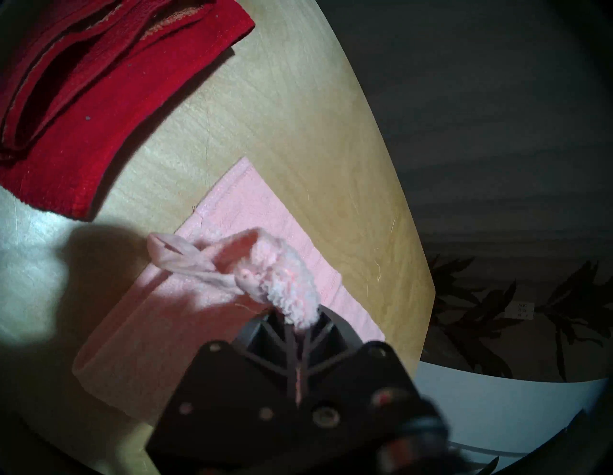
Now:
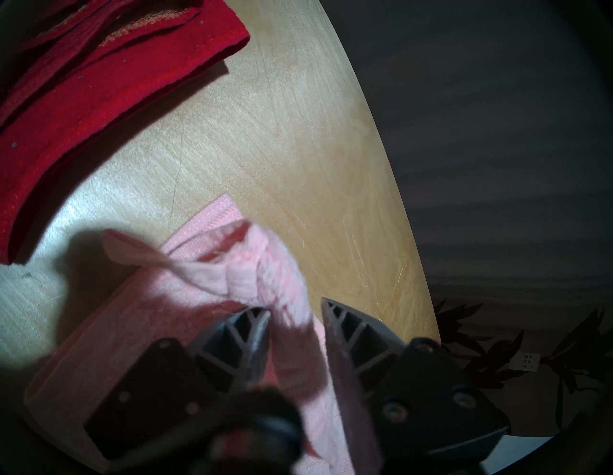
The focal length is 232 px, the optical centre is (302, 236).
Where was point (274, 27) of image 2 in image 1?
[266, 10]
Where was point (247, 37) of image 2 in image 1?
[253, 26]
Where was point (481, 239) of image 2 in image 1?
[471, 194]
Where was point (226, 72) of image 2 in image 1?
[233, 54]
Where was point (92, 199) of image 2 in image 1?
[145, 164]
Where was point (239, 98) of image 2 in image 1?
[245, 76]
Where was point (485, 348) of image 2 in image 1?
[480, 298]
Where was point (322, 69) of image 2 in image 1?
[311, 42]
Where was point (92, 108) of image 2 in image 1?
[149, 89]
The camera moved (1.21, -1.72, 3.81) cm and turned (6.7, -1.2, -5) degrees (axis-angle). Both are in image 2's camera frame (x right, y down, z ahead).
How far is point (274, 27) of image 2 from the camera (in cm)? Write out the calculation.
Same point in image 1: (266, 10)
Lens distortion: too large to triangulate
Depth ≈ 17.3 cm
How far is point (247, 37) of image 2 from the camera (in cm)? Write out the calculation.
Same point in image 1: (253, 26)
Lens distortion: too large to triangulate
Depth ≈ 11.4 cm
